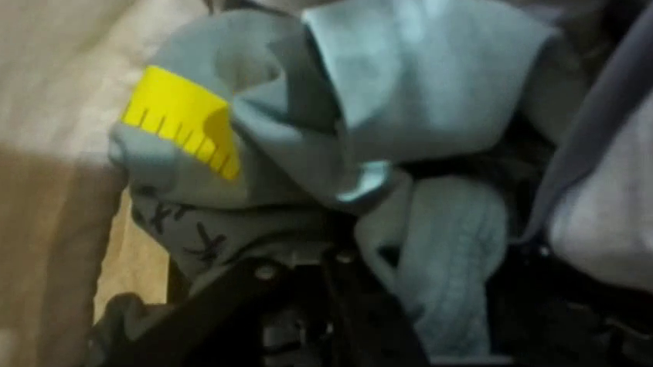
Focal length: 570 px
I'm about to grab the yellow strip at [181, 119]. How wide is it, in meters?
0.017

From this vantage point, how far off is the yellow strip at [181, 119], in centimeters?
15.0

